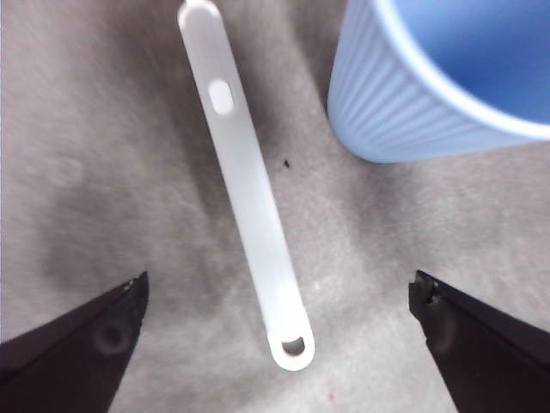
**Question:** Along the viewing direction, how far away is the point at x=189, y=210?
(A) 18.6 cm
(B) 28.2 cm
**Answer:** A

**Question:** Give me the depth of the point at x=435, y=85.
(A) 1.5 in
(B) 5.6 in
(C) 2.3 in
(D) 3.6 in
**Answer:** D

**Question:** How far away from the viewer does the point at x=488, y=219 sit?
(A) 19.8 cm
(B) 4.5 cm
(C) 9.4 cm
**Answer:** A

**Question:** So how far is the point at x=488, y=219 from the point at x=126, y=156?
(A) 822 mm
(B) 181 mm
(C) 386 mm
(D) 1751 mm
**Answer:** B

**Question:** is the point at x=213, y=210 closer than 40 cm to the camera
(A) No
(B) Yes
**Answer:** B

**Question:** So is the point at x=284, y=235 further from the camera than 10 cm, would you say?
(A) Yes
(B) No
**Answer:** A

